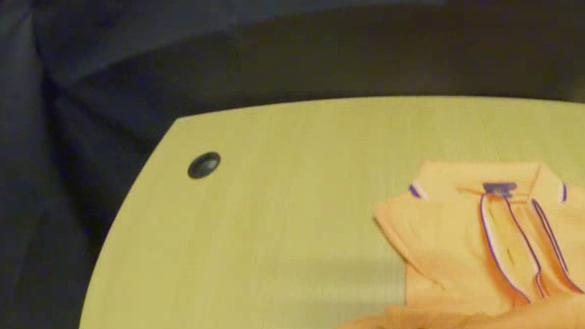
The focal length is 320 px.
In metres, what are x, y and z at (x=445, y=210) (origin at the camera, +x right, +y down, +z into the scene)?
(0.153, 0.053, 0.289)

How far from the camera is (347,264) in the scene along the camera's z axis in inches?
11.32

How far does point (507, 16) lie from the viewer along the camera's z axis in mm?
308

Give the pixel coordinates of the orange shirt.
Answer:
(504, 274)

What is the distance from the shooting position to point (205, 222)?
394mm

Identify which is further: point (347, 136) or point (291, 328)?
point (347, 136)

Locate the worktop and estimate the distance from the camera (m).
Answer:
(232, 252), 0.345 m

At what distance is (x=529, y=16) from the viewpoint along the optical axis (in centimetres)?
29.0

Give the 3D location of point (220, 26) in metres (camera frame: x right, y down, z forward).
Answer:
(-0.137, -0.254, 0.471)

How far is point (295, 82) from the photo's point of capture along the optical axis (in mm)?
531

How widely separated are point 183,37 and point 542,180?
0.603 m

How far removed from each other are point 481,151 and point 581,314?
0.896 feet

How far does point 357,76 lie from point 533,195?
33.6 centimetres

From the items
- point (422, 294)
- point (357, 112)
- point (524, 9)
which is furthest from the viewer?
point (357, 112)

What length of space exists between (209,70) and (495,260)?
1.823ft

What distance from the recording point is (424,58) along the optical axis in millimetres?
421

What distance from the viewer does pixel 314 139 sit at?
44.5 centimetres

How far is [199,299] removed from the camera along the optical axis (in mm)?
313

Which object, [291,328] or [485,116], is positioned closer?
[291,328]
